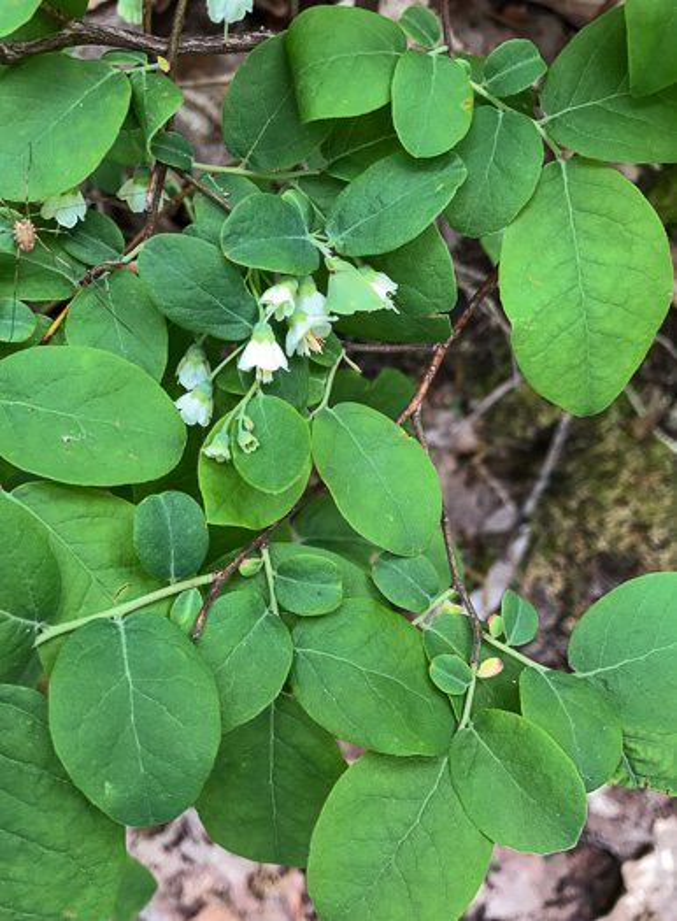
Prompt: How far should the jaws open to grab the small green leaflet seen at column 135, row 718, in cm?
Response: 3.4

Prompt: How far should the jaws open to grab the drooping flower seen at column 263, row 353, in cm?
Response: 0.9

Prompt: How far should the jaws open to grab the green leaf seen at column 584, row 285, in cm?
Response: 3.8

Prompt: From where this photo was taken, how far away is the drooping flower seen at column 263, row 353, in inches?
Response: 9.2

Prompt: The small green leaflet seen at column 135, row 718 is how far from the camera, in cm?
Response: 22.0

